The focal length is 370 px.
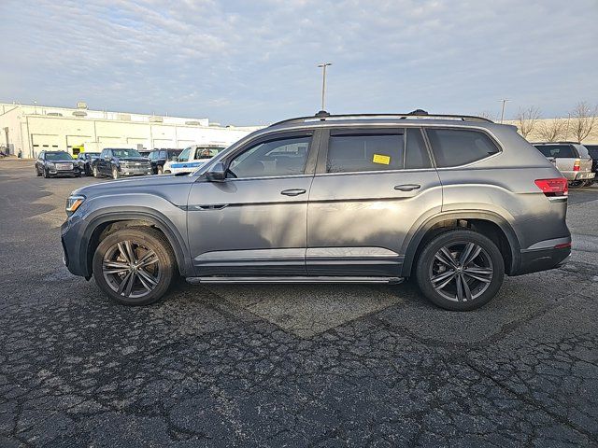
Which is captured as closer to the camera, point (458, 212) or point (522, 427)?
point (522, 427)

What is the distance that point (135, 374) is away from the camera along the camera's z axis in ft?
8.94

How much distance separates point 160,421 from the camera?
2.26 meters

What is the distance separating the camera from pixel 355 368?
2801 mm

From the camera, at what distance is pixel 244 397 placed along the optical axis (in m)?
2.49

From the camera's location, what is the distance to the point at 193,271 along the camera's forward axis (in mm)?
3857

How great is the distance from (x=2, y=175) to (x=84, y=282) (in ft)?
87.2

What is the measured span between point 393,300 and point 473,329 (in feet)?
2.82

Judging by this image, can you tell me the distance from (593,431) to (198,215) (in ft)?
11.2

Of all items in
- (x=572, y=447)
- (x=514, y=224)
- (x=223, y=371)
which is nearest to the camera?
(x=572, y=447)

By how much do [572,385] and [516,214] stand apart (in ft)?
5.32

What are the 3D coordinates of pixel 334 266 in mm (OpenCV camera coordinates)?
(354, 430, 3752)

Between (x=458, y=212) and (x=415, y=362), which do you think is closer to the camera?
(x=415, y=362)

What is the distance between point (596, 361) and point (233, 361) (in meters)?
2.82

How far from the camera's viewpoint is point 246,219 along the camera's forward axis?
146 inches

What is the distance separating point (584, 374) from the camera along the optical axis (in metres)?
2.71

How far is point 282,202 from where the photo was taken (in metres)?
3.68

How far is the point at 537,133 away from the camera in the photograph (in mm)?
53750

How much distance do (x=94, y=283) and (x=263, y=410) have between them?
10.7 feet

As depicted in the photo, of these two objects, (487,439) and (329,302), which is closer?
(487,439)

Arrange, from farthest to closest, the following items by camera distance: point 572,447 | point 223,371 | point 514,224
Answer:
point 514,224 → point 223,371 → point 572,447

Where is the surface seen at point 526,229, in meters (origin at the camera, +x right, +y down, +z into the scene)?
(2.23, 0.05, 3.64)

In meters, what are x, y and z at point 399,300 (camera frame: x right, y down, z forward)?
(1.09, 0.83, 4.03)
